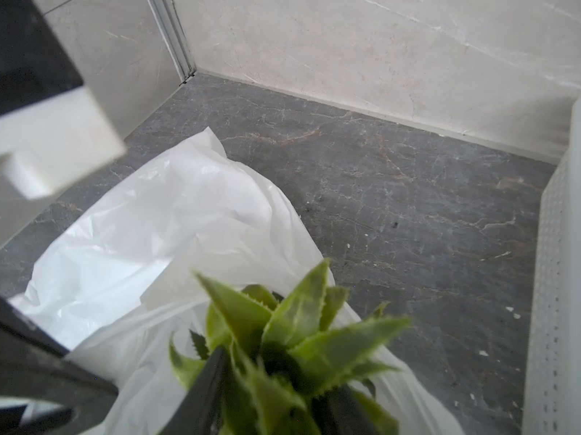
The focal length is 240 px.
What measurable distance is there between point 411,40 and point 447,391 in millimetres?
388

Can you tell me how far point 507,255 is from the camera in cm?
28.4

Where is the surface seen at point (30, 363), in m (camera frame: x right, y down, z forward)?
(-0.089, 0.047, 0.077)

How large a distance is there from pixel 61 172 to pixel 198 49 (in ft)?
2.003

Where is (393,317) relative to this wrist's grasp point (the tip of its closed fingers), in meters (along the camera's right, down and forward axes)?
(0.112, 0.046, 0.166)

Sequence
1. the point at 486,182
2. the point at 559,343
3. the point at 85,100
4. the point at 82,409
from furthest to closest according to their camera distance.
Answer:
the point at 486,182 > the point at 559,343 > the point at 82,409 > the point at 85,100

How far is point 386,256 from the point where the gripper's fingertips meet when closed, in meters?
0.232

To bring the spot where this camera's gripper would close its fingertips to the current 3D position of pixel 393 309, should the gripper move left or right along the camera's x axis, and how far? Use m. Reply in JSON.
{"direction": "right", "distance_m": 0.114}

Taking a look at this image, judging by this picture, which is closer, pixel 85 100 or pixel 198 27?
pixel 85 100

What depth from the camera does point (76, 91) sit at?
0.062 m

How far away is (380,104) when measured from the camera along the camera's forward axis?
0.431 m

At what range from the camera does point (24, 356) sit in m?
0.076

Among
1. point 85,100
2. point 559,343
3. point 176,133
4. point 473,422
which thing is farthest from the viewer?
point 176,133

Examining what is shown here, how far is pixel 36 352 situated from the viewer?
3.18 inches

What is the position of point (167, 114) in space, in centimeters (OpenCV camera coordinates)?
(-25.3, -19.7, 48.1)

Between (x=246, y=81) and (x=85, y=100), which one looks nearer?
(x=85, y=100)

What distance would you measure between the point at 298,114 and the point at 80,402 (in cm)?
43.3

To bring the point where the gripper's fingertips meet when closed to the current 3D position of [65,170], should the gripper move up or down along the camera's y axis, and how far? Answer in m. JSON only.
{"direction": "up", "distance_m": 0.063}

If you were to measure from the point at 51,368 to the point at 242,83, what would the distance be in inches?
20.68

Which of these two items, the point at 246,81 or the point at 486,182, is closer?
the point at 486,182

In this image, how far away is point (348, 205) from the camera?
0.334 metres

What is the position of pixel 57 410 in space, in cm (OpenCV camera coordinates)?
(-9.7, 7.5, 9.4)

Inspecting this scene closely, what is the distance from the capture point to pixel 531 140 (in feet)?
1.171

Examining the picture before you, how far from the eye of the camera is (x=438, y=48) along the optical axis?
33.7cm

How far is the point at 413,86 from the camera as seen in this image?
0.385 m

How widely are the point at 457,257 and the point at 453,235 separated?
25 millimetres

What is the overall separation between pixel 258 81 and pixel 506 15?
38.9cm
